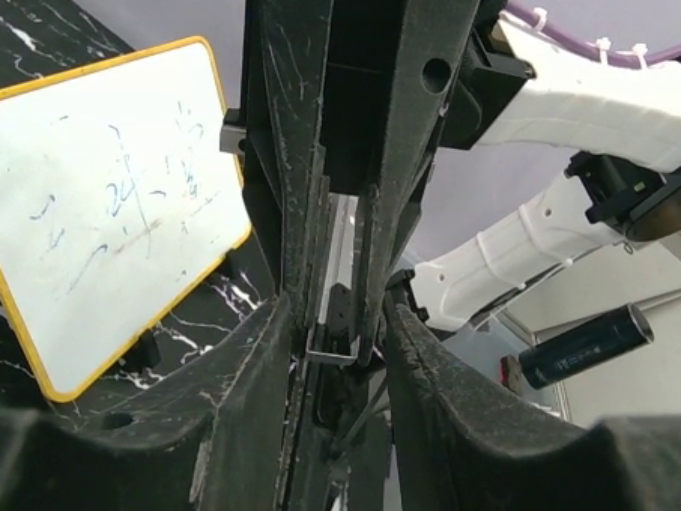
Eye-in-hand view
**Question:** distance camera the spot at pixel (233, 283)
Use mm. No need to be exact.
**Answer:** 629

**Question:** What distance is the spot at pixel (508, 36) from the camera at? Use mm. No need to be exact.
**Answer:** 318

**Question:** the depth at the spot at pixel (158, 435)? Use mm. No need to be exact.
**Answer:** 65

